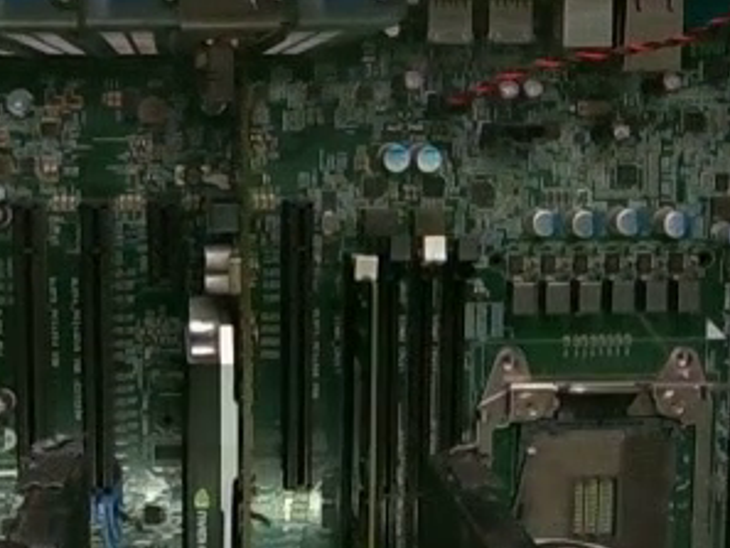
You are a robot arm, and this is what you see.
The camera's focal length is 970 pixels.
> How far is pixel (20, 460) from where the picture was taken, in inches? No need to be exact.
roughly 11 in
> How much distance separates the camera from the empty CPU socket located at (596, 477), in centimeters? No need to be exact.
roughly 33 cm
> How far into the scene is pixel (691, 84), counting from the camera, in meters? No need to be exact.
roughly 0.32 m
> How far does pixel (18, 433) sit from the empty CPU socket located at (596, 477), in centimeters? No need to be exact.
roughly 18 cm
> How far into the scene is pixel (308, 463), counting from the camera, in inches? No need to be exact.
roughly 12 in
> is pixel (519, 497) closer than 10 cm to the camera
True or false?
false
